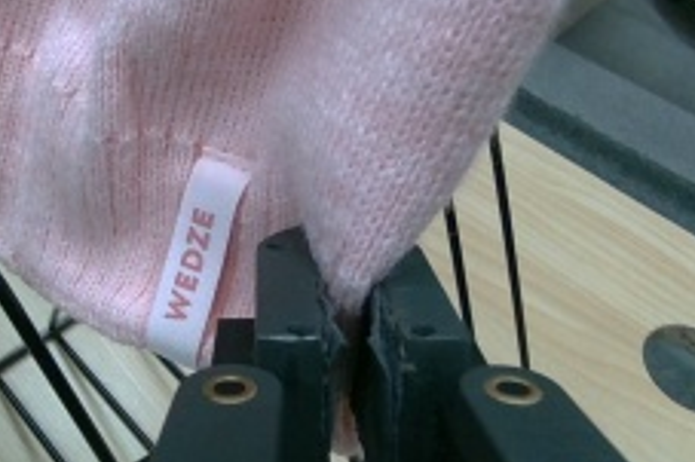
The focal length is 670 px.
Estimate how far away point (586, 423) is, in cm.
6.4
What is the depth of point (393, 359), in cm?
7.9
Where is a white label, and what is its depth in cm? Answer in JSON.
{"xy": [197, 267], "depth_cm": 13.3}
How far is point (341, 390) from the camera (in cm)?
9.4
